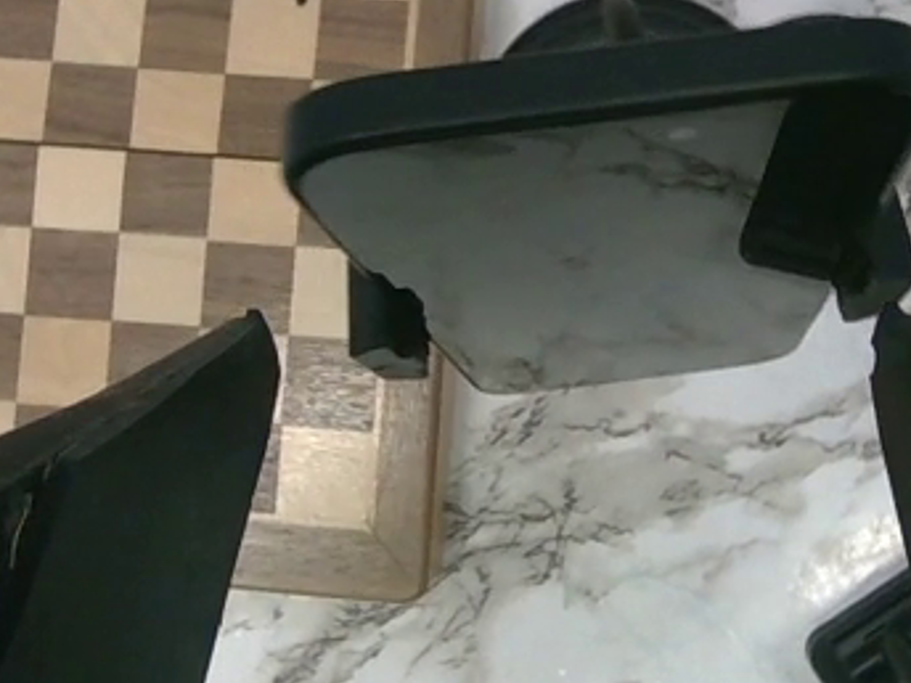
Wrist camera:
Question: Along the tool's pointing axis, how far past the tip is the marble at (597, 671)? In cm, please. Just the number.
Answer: 2.7

